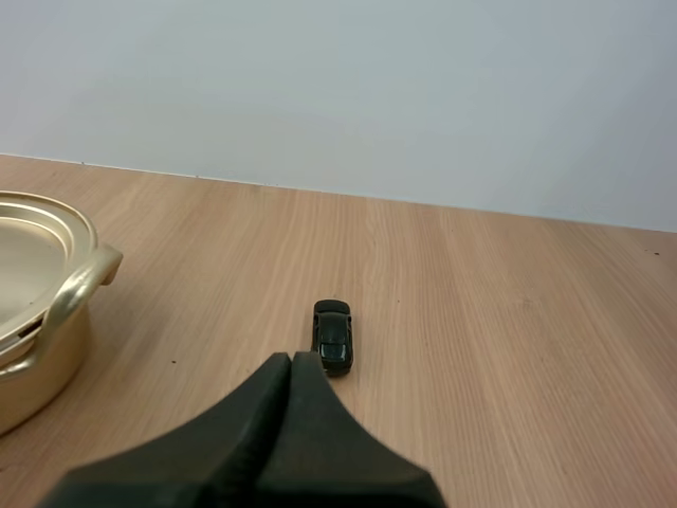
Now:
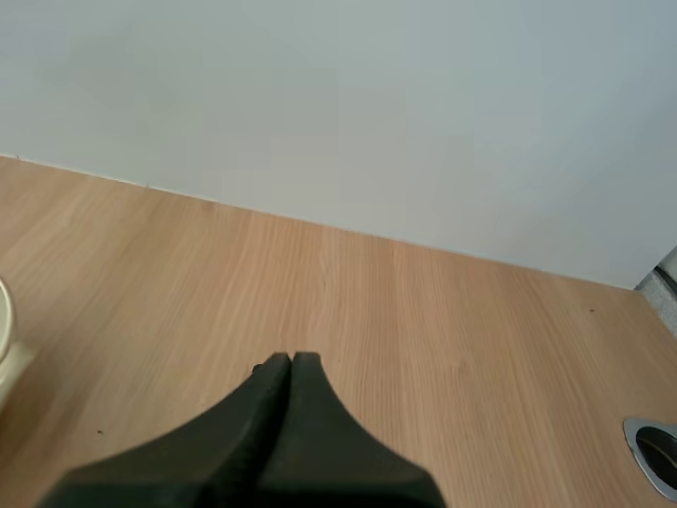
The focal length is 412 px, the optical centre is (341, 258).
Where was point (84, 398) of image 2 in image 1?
[156, 335]
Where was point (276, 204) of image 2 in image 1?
[319, 181]
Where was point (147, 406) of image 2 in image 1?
[216, 341]
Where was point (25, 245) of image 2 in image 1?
[94, 224]
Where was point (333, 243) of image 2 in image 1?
[378, 211]
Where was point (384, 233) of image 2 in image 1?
[426, 199]
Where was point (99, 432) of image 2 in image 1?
[173, 362]
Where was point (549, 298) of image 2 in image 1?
[606, 245]
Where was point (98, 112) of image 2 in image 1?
[153, 107]
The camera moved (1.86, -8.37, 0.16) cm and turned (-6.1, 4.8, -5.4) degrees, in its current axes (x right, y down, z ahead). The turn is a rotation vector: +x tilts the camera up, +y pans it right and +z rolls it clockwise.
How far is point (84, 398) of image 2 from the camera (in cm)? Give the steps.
In image 1: (156, 335)
Lens distortion: small
Corrected for the turn = (156, 335) rotated by (6.1, -4.8, 5.4) degrees = (111, 273)
Parallax in y = 273 − 398 = -125 px
Pixels from centre = 273 − 258 = 15 px
Depth = (focal length × move down − pixels from centre × move ahead) ÷ parallax = (412 × (-8.37) − 15 × 0.16) ÷ (-125) = (-3448.44 − 2.4) ÷ (-125) = -3450.84 ÷ (-125) = 27.6 cm
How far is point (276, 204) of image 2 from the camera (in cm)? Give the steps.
In image 1: (319, 181)
Lens distortion: small
Corrected for the turn = (319, 181) rotated by (6.1, -4.8, 5.4) degrees = (293, 130)
Parallax in y = 130 − 204 = -74 px
Pixels from centre = 130 − 258 = -128 px
Depth = (focal length × move down − pixels from centre × move ahead) ÷ parallax = (412 × (-8.37) − (-128) × 0.16) ÷ (-74) = (-3448.44 − (-20.48)) ÷ (-74) = -3427.96 ÷ (-74) = 46.3 cm
